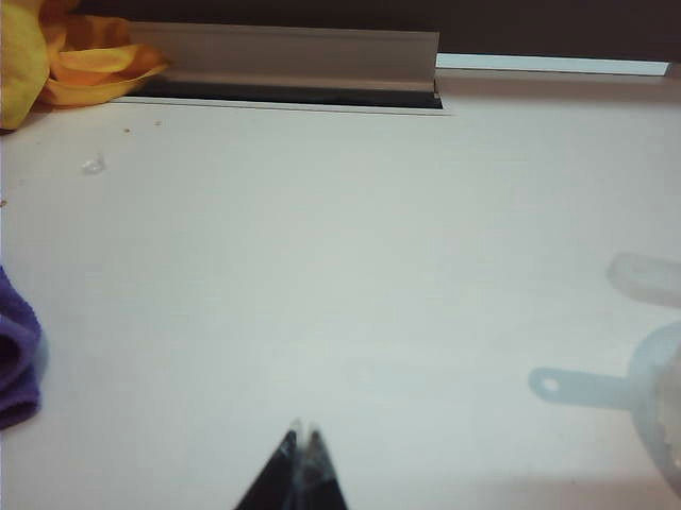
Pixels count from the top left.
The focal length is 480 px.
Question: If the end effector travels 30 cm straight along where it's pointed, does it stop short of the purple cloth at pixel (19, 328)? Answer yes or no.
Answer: no

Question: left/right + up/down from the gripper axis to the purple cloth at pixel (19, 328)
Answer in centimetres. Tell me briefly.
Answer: The gripper should go 14.7 cm left and 6.1 cm down.

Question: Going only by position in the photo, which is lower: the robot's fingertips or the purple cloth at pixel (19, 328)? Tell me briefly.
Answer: The robot's fingertips are lower in the photo.

